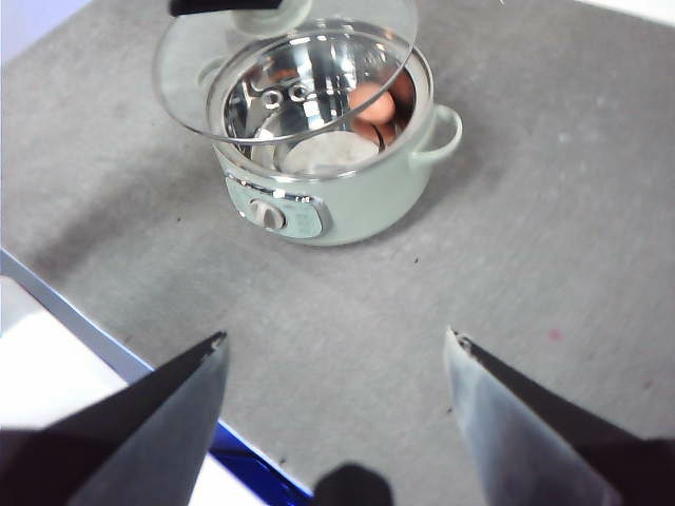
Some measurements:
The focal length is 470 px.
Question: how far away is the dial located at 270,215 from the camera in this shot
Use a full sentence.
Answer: The dial located at 270,215 appears at a camera distance of 469 mm.

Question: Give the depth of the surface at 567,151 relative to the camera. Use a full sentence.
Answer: Seen from the camera, the surface at 567,151 lies at a depth of 579 mm.

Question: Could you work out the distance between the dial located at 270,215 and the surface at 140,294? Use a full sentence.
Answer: The straight-line distance between the dial located at 270,215 and the surface at 140,294 is 193 mm.

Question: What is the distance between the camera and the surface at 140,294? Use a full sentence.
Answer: From the viewpoint of this photo, the surface at 140,294 is 540 mm away.

